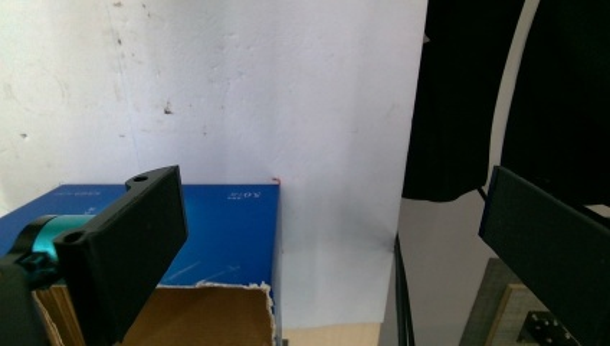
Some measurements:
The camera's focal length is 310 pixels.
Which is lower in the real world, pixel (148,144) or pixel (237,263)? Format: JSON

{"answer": "pixel (148,144)"}

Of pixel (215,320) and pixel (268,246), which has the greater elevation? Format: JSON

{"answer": "pixel (215,320)"}

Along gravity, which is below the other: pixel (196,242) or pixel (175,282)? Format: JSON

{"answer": "pixel (196,242)"}

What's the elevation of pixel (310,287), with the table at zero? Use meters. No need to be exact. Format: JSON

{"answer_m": 0.00}

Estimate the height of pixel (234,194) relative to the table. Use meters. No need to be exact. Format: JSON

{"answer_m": 0.03}

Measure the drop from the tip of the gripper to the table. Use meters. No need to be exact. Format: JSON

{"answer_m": 0.22}

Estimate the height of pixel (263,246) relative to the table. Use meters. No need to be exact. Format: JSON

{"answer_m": 0.12}

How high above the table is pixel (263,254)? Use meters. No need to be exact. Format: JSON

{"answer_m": 0.13}

